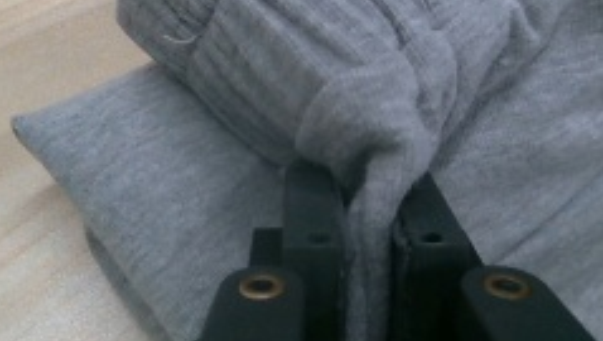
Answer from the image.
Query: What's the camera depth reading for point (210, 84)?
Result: Approx. 104mm.
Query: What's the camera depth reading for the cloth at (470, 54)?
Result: Approx. 99mm.
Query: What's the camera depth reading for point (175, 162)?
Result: Approx. 99mm.
